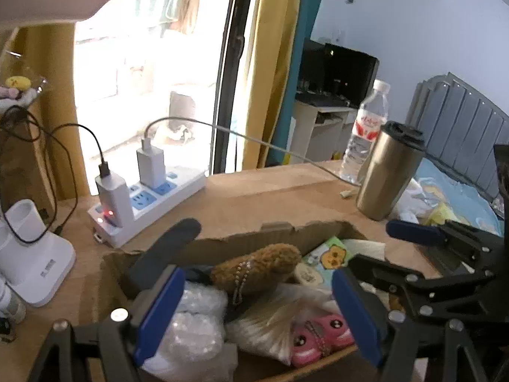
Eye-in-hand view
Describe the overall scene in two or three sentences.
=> A wooden table by a bright glass door holds an open box of assorted items, including something brown and fuzzy and something pink with a face. Behind the box are chargers plugged into a strip, a plastic bottle and a metallic tumbler. Black gripper parts with blue pads reach in from the bottom, and a bed and a desk with a dark screen are in the background.
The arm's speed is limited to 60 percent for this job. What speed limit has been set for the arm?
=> The arm's speed is limited to 60 percent.
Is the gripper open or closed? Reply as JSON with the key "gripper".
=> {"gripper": "open"}
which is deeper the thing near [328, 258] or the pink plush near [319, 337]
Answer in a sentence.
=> Depth comparison of the thing near [328, 258] and the pink plush near [319, 337]: the farther is the thing near [328, 258].
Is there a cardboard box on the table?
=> Yes, there is an open cardboard box on the table.
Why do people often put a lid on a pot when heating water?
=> A lid keeps heat in, so the water boils sooner.
